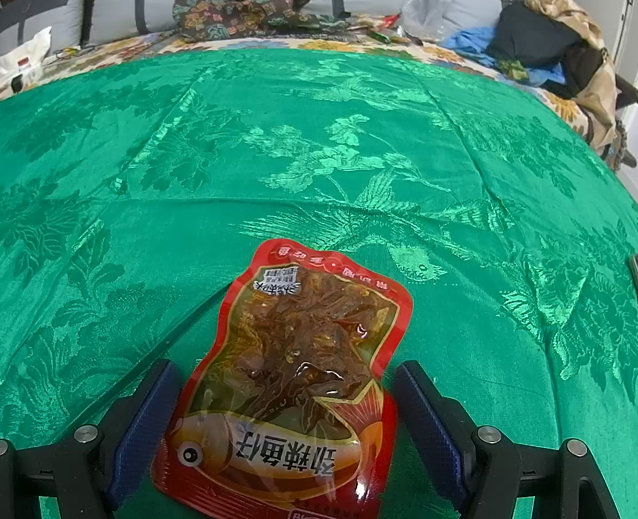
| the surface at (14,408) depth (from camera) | 9 cm. |
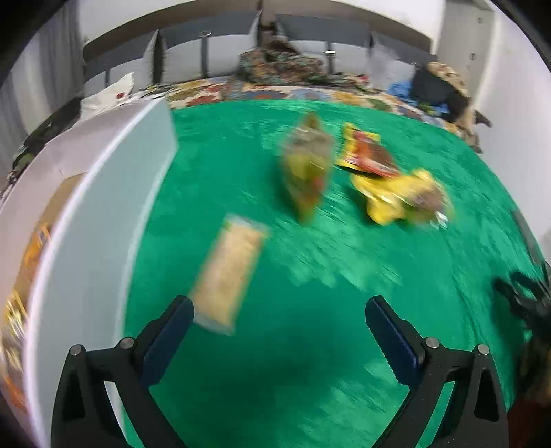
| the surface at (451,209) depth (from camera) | 26 cm. |
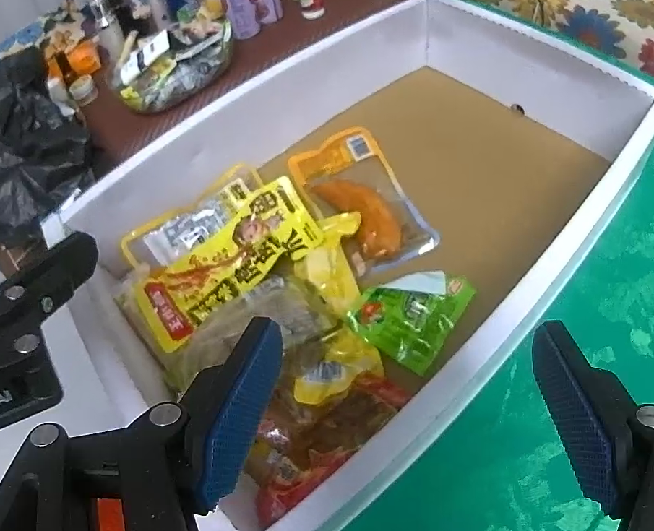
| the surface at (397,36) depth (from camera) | 46 cm. |
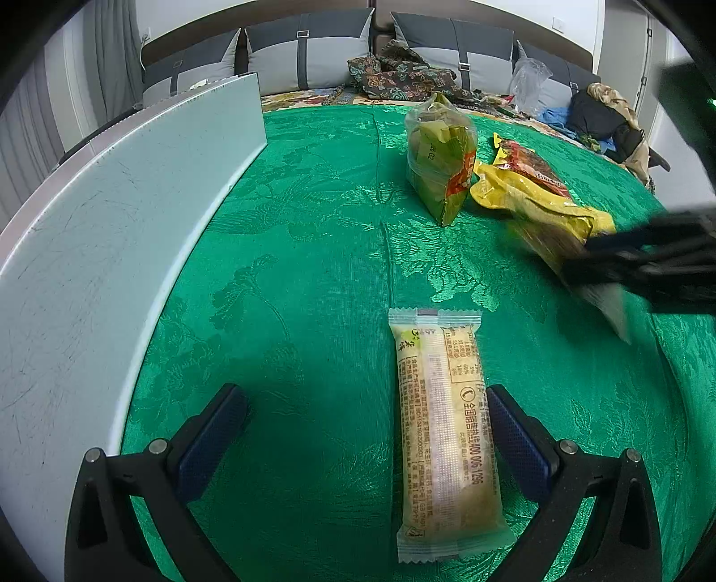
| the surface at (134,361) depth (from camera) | 11 cm. |
